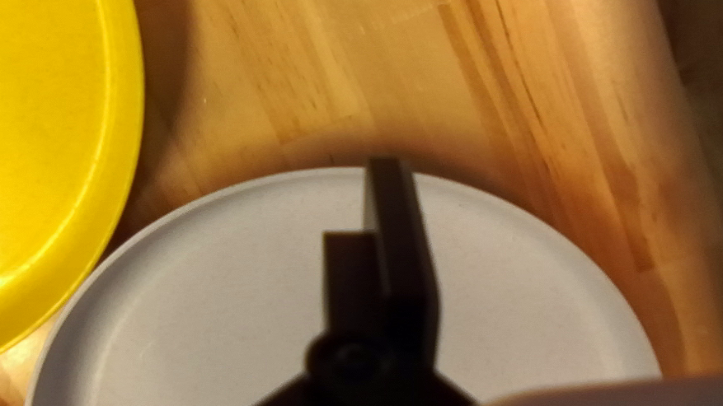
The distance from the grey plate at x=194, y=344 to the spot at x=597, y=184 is 166 mm.
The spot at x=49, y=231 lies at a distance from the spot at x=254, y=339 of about 89 mm.
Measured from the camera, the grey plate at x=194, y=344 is 342 mm away.
